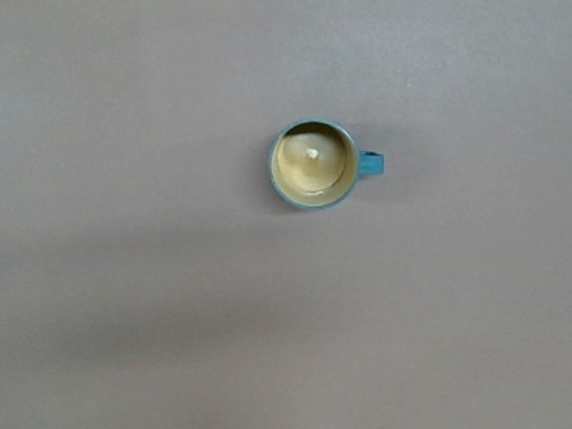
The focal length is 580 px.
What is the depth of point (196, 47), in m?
0.586
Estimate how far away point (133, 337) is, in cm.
65.0
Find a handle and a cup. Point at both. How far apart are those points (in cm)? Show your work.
Handle: pixel (372, 162), depth: about 59.9 cm
Cup: pixel (315, 162), depth: about 60.9 cm
Difference in the image plane: about 5.9 cm
Depth difference = 60.9 - 59.9 = 1.0 cm
Total distance = sqrt(difference in the image plane^2 + depth difference^2) = sqrt(5.9^2 + 1.0^2) = 6.0 cm
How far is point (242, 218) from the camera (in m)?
0.623
